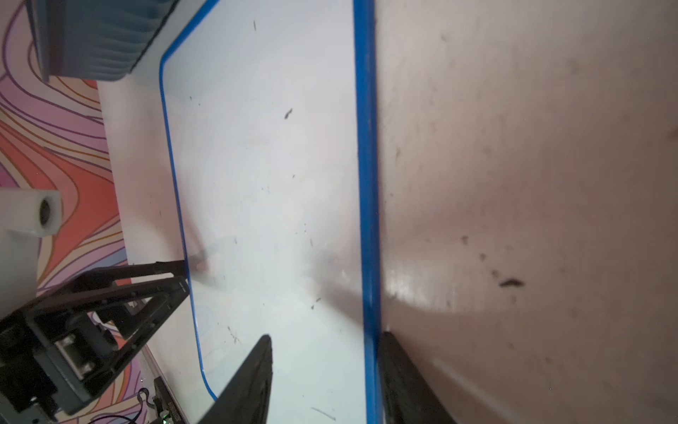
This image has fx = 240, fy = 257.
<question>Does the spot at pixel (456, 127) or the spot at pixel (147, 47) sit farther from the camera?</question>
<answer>the spot at pixel (147, 47)</answer>
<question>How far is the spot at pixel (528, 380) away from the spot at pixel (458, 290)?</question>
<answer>0.029 metres</answer>
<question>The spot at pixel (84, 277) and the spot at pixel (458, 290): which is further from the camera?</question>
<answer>the spot at pixel (84, 277)</answer>
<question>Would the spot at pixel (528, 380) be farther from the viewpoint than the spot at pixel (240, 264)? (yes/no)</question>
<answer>no</answer>
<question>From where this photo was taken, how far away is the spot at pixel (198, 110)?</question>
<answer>0.181 metres</answer>
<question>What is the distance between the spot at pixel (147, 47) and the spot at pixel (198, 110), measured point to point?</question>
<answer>0.125 metres</answer>
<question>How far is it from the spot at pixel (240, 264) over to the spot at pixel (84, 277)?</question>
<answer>0.153 metres</answer>
